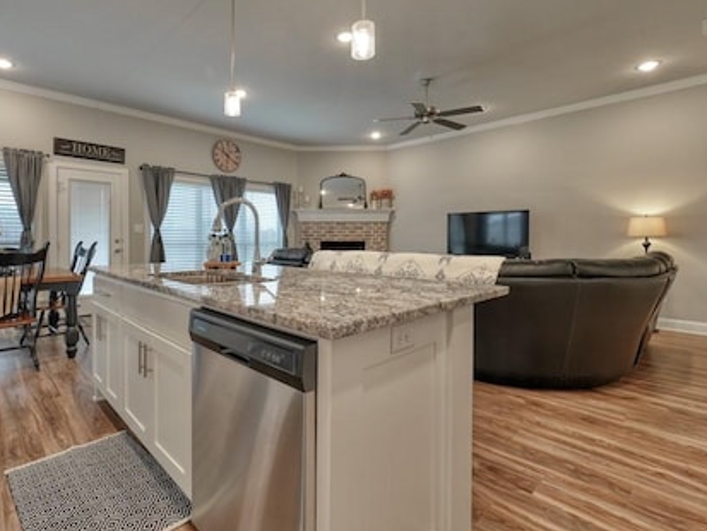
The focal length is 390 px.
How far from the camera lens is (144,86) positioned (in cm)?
407

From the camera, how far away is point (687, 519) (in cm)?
186

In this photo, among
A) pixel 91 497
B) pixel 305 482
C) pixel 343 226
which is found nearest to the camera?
pixel 305 482

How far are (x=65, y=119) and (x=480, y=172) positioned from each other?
5.92m

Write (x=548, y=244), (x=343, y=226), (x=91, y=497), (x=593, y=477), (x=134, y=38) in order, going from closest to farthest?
(x=91, y=497), (x=593, y=477), (x=134, y=38), (x=548, y=244), (x=343, y=226)

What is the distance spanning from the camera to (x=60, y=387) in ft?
8.41

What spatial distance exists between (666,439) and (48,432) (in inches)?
135

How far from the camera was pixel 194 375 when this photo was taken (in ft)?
4.42

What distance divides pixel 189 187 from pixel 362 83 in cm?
300

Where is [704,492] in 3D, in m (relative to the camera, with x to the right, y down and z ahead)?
(1.47, 0.97, 2.05)

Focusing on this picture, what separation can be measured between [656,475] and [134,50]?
15.3ft

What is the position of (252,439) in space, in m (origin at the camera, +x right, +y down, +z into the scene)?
(-0.31, 0.50, 1.13)

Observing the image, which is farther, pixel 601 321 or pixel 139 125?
pixel 139 125

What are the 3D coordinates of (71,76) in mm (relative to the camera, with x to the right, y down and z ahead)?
(-3082, -2058, 3667)

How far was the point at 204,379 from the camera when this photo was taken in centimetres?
130

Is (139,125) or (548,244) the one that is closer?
(139,125)

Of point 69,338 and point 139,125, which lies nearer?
point 69,338

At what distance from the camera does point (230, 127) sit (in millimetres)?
5858

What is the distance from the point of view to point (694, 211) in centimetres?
511

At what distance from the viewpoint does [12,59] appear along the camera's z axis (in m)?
3.21

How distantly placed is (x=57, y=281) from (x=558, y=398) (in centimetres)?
390

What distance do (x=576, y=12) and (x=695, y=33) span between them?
4.39ft

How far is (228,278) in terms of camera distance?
79.0 inches
